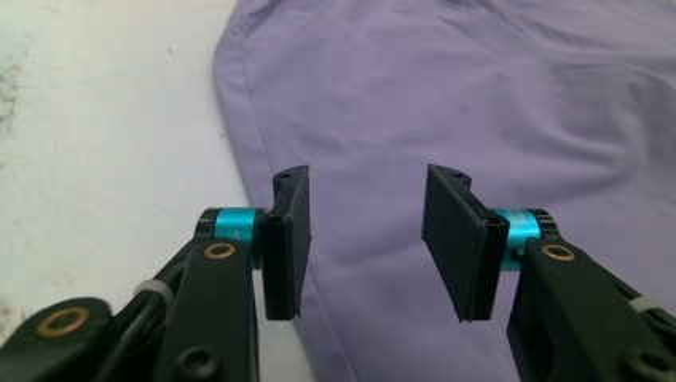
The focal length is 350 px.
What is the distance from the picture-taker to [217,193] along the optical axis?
0.150 metres

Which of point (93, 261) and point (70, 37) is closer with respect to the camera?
point (93, 261)

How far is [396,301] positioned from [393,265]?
0.58 inches

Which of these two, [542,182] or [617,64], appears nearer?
[542,182]

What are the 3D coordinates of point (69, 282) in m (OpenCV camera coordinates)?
(-0.095, 0.032, 0.121)

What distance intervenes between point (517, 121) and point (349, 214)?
0.397ft

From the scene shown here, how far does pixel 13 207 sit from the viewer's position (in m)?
0.138

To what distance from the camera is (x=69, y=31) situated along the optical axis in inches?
8.73

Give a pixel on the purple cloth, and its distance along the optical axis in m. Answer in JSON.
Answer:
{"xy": [479, 96], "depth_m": 0.211}

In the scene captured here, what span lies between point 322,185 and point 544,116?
143 millimetres

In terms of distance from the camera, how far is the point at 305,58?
0.727ft

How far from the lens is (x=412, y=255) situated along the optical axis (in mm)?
139

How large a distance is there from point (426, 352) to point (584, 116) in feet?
0.589

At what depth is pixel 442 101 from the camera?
20.5 centimetres

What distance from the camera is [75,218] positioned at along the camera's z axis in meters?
0.137

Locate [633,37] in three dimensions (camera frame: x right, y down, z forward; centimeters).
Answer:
(24.2, -12.6, 28.2)

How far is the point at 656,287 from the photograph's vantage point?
5.47 inches

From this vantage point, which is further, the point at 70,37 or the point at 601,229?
the point at 70,37
